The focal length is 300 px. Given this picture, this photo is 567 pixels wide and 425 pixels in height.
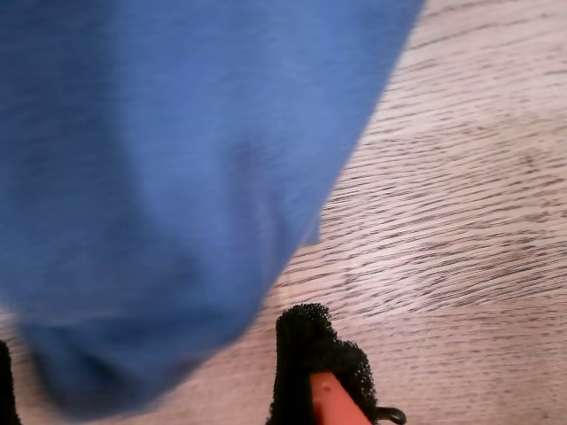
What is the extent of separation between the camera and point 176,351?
11.4 cm

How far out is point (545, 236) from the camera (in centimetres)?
9.6

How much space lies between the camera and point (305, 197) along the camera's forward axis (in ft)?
0.330

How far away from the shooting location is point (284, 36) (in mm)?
88

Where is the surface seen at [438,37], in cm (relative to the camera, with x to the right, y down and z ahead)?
(5.3, -5.2, 8.9)

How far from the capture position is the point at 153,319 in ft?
0.368

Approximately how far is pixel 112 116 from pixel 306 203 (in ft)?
0.229

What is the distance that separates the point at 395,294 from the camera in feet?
0.346

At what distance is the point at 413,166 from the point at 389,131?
0.014 metres

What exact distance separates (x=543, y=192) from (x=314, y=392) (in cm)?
9.4

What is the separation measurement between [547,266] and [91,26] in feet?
0.538

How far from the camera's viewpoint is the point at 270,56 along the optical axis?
0.090 meters

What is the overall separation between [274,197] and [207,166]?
0.080 feet

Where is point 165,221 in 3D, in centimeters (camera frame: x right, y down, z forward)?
(-3.3, 0.3, 10.4)

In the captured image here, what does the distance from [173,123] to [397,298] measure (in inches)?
3.81

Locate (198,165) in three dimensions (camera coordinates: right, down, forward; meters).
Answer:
(-0.020, -0.016, 0.100)

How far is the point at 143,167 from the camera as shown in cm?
10.1

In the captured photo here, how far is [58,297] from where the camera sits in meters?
0.113
